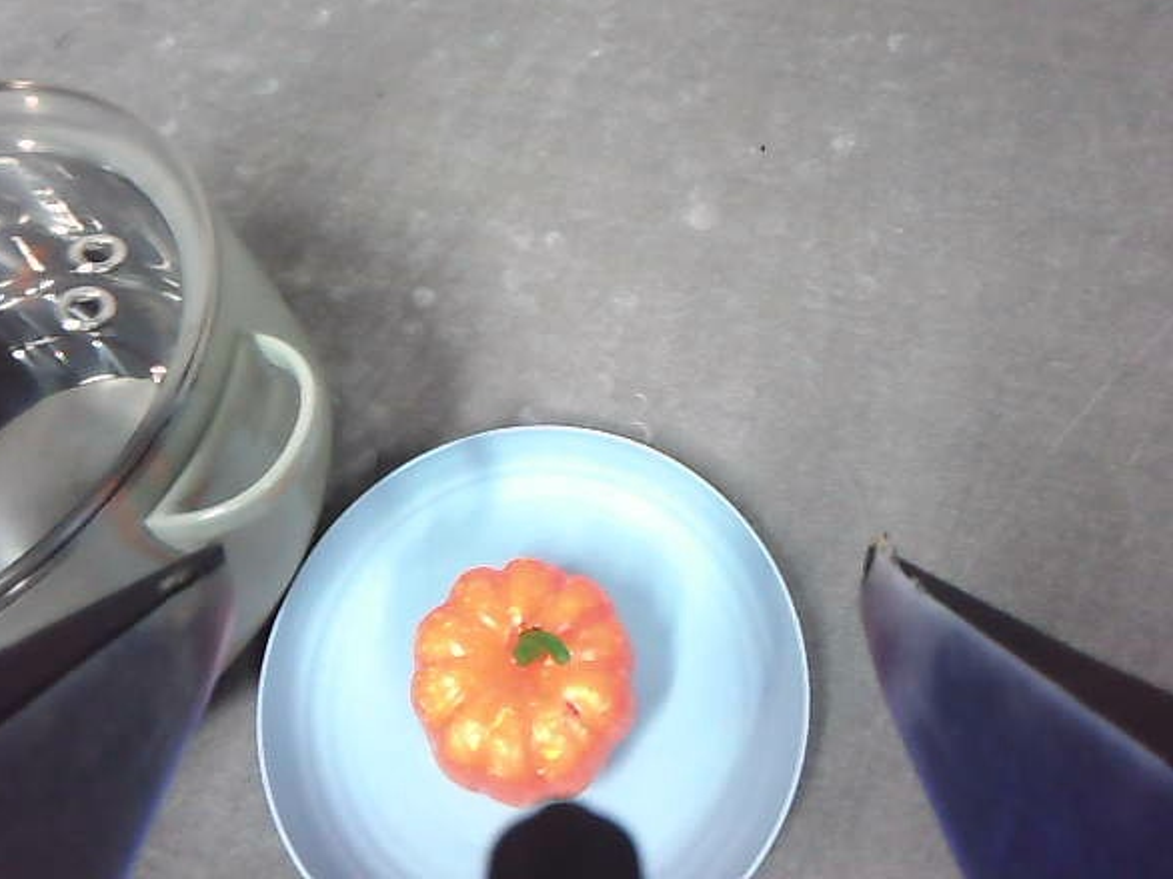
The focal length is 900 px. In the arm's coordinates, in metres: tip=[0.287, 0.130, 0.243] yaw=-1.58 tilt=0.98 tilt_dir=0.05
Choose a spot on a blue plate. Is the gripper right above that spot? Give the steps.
Blue plate: pixel (701, 779)
Going straight down, the gripper lands at: (595, 833)
Gap right in the image ≈ 0.038 m
Gap up in the image ≈ 0.017 m
Image right, in the arm's axes = (cos(yaw), sin(yaw)) = (cos(-1.58), sin(-1.58)) = (-0.009, -1.000)
Image up, in the arm's axes = (-sin(yaw), cos(yaw)) = (1.000, -0.009)
Move = gap right · image right + gap up · image up = 0.038 · (-0.009, -1.000) + 0.017 · (1.000, -0.009) = (0.017, -0.038) m
New position = tip + move = (0.287, 0.130) + (0.017, -0.038) = (0.304, 0.092) m
Distance to move = √(0.017² + (-0.038)²) = 0.042 m
Lined up (within 0.02 m)? 0.042 ≥ 0.02, so no
